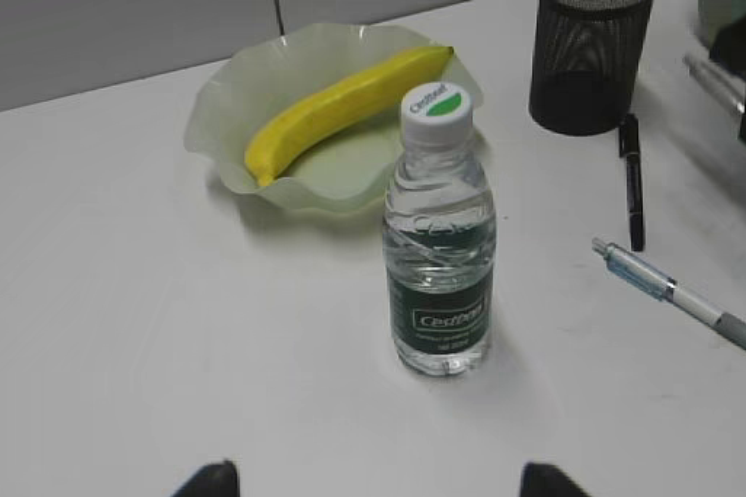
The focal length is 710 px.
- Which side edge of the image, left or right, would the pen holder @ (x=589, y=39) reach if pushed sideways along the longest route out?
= left
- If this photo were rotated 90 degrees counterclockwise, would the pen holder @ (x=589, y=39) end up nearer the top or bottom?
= top
